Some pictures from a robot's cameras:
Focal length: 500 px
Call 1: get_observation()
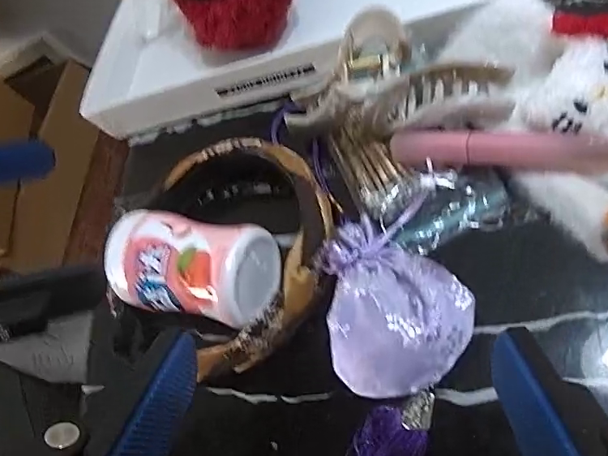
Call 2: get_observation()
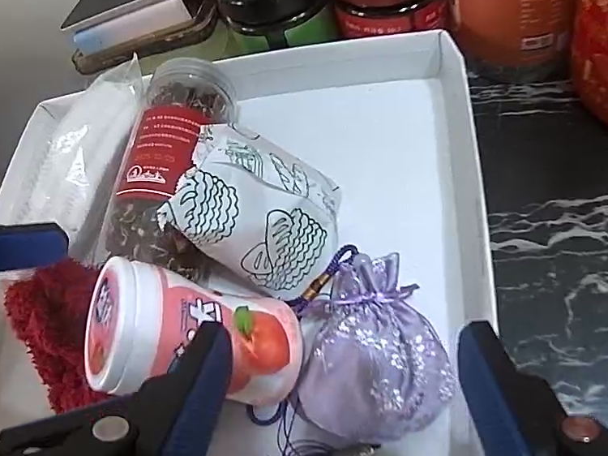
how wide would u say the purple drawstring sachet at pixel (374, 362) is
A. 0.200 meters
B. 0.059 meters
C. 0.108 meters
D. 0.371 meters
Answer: B. 0.059 meters
